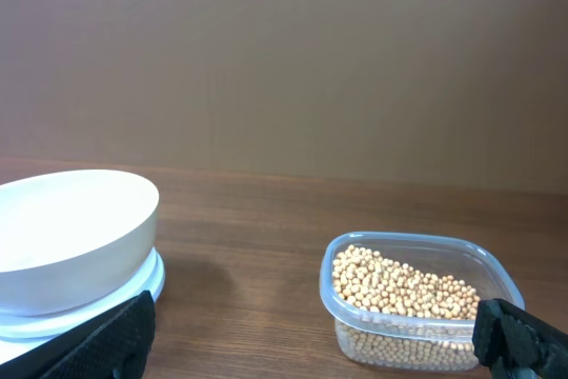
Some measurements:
Query: Does the left half of the photo contain more or less of the white bowl at pixel (73,217) than the right half?
Result: more
Query: To set a sponge in the opposite half of the image from the white bowl at pixel (73,217), should the robot put it in the left or right half?
Result: right
